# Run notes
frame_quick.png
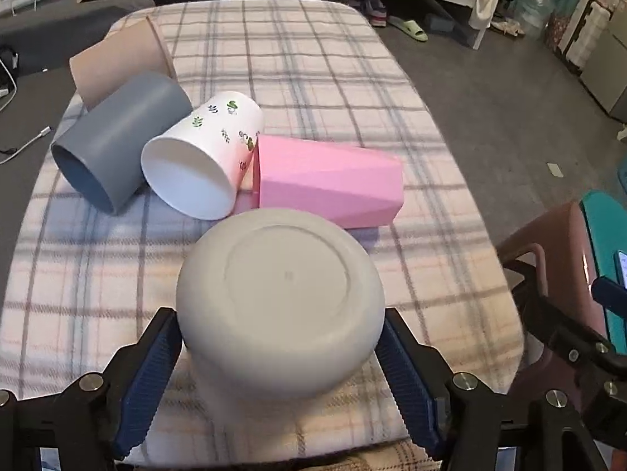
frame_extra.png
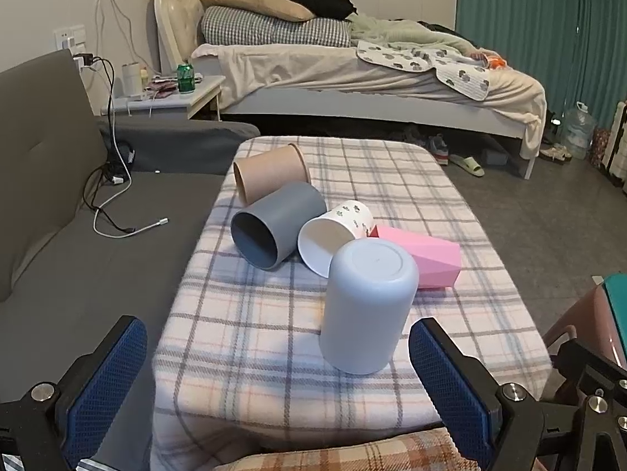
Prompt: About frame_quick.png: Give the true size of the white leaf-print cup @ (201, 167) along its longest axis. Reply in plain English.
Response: About 0.092 metres, I think.

